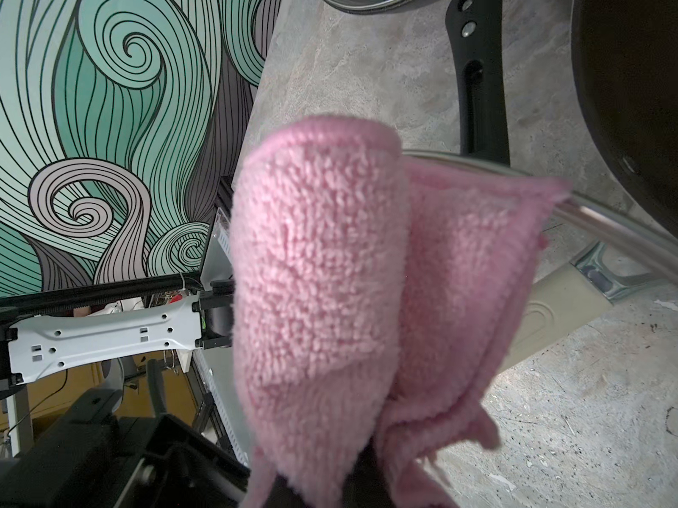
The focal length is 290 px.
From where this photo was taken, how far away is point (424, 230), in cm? 6.9 cm
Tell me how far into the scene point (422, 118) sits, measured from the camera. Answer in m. 0.312 m
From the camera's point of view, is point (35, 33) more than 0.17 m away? yes
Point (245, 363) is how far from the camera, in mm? 65 mm
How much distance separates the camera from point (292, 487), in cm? 6.2 cm
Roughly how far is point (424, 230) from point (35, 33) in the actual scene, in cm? 55.9 cm
